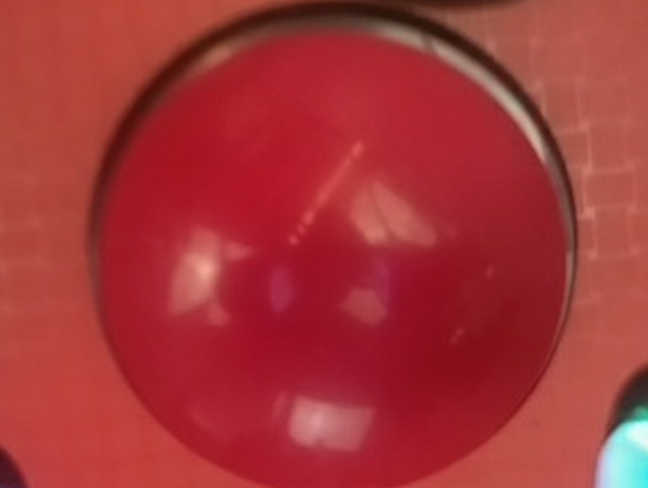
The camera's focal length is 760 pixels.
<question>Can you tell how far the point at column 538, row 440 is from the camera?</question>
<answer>~14.7 centimetres.</answer>
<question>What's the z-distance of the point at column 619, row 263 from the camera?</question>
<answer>~14.2 centimetres.</answer>
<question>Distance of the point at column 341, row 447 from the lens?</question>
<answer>~11.6 centimetres.</answer>
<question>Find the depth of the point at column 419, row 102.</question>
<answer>~10.9 centimetres.</answer>
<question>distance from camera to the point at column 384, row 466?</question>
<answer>~11.7 centimetres.</answer>
